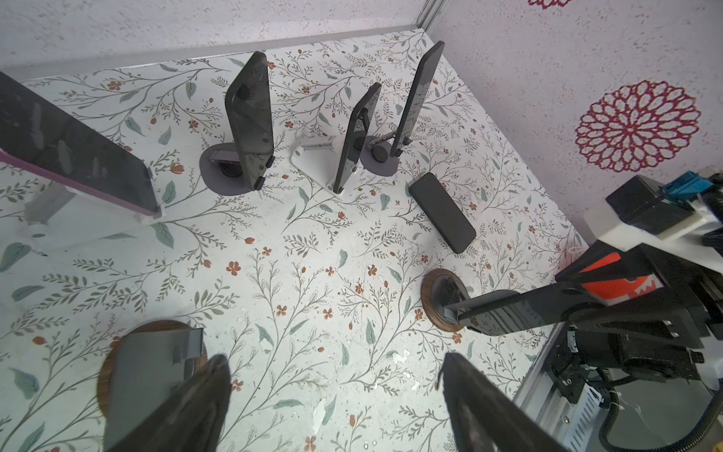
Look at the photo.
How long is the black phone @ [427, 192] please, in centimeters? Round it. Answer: 15 cm
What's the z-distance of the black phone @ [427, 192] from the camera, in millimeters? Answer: 476 mm
